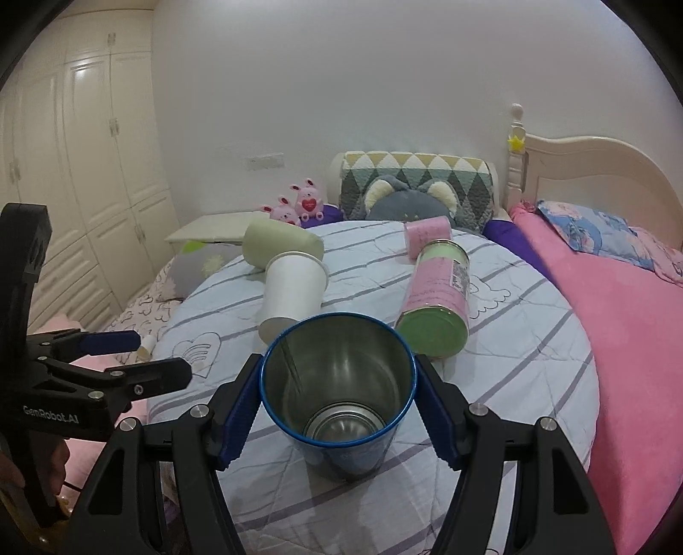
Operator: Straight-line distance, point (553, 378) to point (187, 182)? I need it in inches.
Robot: 82.1 in
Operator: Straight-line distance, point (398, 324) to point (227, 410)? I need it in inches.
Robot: 6.9 in
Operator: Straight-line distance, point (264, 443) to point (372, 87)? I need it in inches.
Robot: 52.1 in
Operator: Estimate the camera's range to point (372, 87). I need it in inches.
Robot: 36.9 in
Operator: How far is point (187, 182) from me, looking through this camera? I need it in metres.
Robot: 1.563 m
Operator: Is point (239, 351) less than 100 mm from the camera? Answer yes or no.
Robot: No
